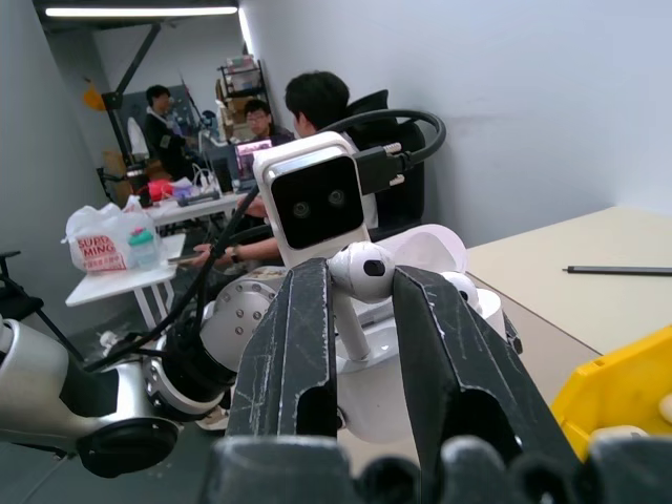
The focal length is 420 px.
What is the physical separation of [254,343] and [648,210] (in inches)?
37.48

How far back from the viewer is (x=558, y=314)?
52.0 cm

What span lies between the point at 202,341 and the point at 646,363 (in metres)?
0.330

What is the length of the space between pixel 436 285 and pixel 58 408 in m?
0.280

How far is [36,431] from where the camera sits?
10.09 inches

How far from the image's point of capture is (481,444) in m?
0.051

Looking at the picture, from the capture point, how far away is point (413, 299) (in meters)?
0.080

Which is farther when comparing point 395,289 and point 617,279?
point 617,279

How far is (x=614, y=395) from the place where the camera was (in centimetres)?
31.1

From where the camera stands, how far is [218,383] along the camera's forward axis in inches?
11.58

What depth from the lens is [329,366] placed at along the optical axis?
61mm

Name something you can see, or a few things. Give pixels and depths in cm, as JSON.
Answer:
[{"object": "earbuds", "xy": [363, 269], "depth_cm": 9.6}]

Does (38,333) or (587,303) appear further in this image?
(587,303)

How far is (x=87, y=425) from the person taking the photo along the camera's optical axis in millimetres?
274

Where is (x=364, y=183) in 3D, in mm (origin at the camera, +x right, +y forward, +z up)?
(16, 198, 31)

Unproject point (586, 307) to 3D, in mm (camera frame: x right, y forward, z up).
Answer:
(324, 525, -73)

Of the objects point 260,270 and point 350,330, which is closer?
point 350,330

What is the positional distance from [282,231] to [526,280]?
535 mm
